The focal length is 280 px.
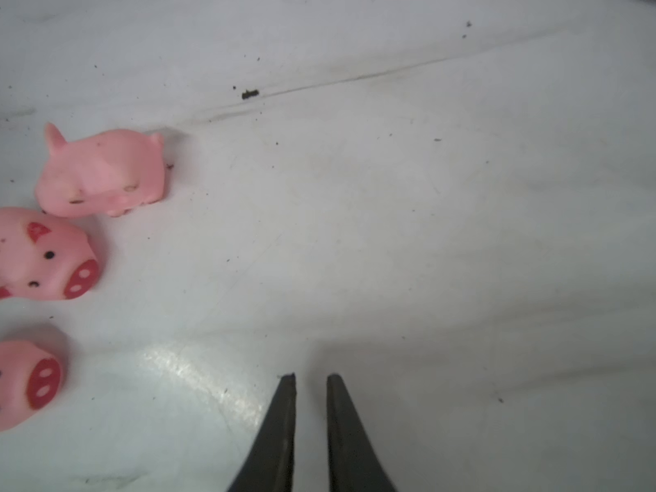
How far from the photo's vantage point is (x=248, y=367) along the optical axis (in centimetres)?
11.2

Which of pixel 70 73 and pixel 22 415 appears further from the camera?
pixel 70 73

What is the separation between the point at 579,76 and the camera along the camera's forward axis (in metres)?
0.119

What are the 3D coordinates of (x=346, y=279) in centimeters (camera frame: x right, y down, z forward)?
(0.7, 1.2, 11.4)

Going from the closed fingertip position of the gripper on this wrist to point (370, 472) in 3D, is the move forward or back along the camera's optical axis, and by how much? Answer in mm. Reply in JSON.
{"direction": "back", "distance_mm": 36}

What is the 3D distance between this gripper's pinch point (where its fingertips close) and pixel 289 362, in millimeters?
17

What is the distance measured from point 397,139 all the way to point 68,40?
18.1 cm

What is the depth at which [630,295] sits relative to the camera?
0.360ft

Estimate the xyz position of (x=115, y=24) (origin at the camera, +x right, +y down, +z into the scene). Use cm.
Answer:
(-11.4, -11.0, 13.3)

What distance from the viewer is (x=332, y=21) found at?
5.01 inches

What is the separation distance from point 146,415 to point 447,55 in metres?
0.194

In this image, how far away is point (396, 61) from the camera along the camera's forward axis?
124 millimetres

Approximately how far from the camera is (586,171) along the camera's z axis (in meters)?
0.115

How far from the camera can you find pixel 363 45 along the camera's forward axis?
0.125 meters

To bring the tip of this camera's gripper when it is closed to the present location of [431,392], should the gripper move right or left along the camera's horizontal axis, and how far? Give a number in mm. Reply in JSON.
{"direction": "right", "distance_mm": 46}

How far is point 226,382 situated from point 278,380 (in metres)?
0.021

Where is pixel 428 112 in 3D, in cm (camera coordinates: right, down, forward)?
(4.3, -5.5, 12.0)

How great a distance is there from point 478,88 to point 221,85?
11.6 cm

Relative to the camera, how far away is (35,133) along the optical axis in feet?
0.419

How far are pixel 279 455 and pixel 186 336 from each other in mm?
71

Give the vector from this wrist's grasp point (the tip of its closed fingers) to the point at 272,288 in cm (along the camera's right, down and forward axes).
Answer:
(-1.5, -3.0, 1.8)

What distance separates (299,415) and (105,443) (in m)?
0.082

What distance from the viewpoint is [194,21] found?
0.131 m
